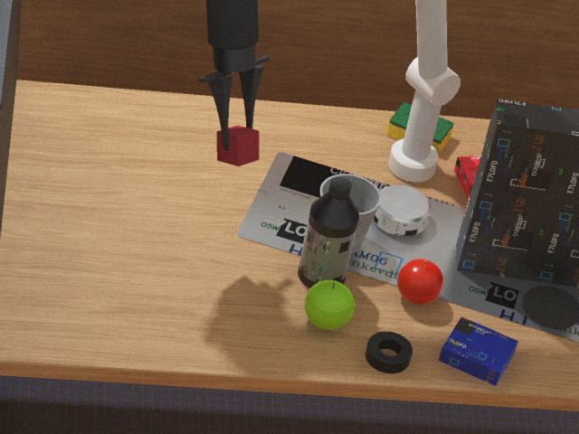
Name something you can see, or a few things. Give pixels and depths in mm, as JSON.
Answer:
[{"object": "block", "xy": [239, 146], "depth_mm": 2491}, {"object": "can", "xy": [403, 211], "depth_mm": 2700}]

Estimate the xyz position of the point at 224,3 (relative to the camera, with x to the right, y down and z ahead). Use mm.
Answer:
(-86, -284, 2412)

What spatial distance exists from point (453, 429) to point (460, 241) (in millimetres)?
760

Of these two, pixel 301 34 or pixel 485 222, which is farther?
pixel 301 34

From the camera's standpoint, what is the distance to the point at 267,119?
2877 mm

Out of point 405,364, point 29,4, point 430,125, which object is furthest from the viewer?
point 29,4

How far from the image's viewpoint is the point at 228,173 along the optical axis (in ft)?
9.070

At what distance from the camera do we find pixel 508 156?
2527mm

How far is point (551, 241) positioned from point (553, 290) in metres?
0.081

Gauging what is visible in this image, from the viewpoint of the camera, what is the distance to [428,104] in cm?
272.6

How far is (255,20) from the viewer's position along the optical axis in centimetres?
244.0

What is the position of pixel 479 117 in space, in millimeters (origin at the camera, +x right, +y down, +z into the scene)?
(333, -175, 3187)

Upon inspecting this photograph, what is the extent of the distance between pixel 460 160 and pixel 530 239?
24.5 cm

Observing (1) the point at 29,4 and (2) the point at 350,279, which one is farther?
(1) the point at 29,4

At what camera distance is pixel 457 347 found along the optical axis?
8.240 feet

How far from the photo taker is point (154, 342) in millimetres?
2473

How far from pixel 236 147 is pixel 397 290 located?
1.084ft

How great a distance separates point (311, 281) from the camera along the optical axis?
258.8 centimetres
